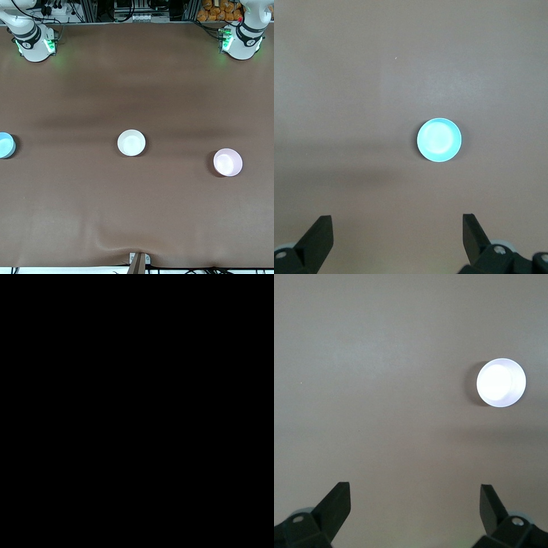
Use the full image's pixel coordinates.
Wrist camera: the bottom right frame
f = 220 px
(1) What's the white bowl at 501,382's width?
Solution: 4.8 in
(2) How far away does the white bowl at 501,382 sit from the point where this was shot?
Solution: 23.0 in
